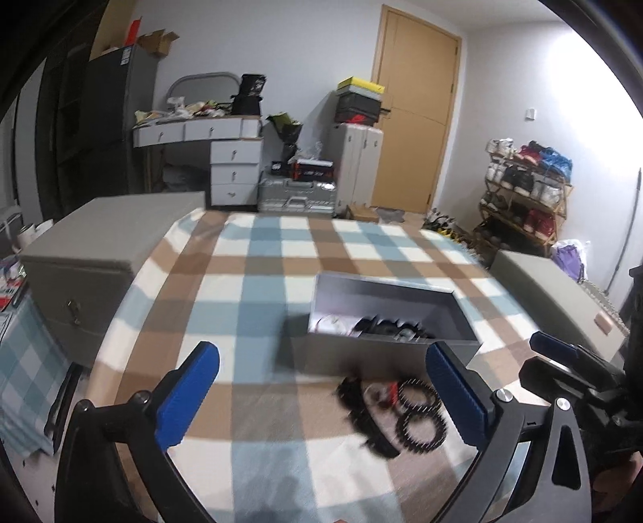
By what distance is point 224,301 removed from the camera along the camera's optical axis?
1.019ft

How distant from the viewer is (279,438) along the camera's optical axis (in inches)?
6.87

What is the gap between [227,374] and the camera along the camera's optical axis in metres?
0.220

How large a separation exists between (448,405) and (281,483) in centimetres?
14.9

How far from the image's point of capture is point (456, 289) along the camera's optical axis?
42.1cm

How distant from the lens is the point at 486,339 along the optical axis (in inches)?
12.09

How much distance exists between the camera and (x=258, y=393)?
0.688 ft

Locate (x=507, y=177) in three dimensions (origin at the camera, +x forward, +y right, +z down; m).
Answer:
(1.174, 1.197, -0.629)

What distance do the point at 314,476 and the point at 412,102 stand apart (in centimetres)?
254.2

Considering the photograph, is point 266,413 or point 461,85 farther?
point 461,85

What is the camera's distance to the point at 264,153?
1804mm

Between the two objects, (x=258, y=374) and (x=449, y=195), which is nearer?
(x=258, y=374)

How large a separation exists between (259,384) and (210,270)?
0.220 metres

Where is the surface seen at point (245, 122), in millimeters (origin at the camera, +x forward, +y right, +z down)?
(1338, -500, -994)

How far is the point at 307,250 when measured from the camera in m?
0.463

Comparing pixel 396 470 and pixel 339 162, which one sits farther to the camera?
pixel 339 162

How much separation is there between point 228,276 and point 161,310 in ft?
0.384

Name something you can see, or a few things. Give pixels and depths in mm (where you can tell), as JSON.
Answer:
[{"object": "black spiky strand", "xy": [357, 410]}, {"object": "checked cloth", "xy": [248, 281], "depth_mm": 356}, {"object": "drawer desk", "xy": [232, 160], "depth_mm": 1453}, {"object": "figure eight", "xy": [417, 412], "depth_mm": 194}, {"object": "shoe rack", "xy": [523, 193], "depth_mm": 1087}, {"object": "open grey box", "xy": [361, 356], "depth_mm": 218}]
